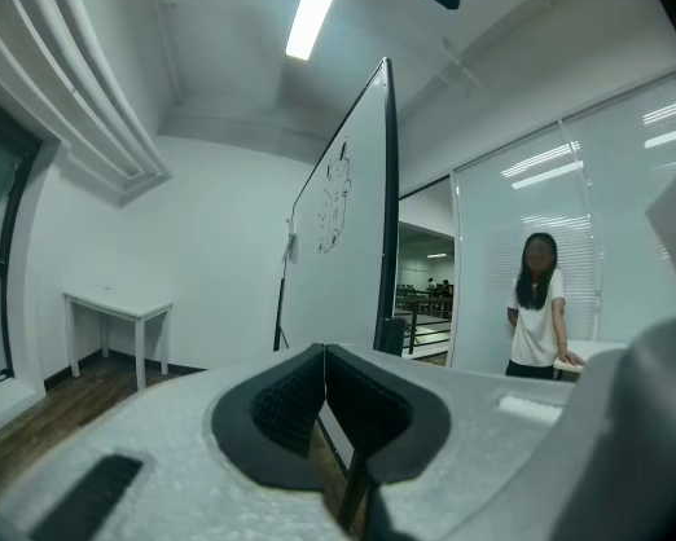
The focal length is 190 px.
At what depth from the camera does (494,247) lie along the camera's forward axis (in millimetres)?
1404

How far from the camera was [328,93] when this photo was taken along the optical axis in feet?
6.34

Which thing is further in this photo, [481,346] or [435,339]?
[435,339]

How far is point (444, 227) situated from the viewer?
3.27 m

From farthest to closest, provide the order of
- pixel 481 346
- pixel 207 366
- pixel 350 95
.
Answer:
pixel 350 95
pixel 207 366
pixel 481 346

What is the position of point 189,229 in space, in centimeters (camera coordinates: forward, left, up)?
(160.7, 146.5, 38.1)

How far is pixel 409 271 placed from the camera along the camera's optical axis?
10.538 ft

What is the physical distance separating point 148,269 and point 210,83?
7.659 feet

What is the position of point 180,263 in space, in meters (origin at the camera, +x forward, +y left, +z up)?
(1.575, 1.524, 0.040)

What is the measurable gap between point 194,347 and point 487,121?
3710mm

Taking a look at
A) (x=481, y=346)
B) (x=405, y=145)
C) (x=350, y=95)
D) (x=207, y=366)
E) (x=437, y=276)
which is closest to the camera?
(x=481, y=346)

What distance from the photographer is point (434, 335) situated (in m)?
3.58

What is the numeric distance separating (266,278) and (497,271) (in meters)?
2.10

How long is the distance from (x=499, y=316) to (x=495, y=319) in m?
0.04

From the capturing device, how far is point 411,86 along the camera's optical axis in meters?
1.73

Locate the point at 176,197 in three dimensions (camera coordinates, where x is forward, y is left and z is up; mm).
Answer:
(1539, 1641, 719)

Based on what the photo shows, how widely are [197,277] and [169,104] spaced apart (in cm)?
214.1

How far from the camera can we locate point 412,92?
1.83 metres

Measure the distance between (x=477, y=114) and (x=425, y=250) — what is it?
230.7cm

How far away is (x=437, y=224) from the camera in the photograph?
125.17 inches

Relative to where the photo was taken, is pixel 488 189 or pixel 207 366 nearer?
pixel 488 189

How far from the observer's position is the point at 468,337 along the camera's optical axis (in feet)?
5.00

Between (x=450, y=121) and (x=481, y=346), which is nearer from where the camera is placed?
(x=481, y=346)
